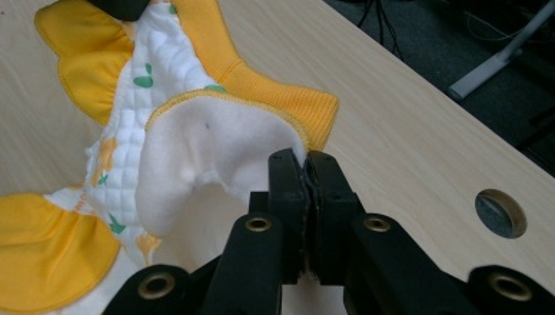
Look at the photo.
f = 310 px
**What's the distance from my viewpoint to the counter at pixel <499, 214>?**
12 inches.

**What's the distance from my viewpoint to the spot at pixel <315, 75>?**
14 inches.

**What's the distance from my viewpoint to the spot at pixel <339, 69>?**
15 inches.

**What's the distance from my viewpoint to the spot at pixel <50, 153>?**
11 inches.

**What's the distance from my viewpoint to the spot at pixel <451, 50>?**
56 inches.

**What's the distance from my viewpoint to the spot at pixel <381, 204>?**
11 inches.

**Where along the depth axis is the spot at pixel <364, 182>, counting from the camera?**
12 inches.

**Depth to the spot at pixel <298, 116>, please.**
4 inches.

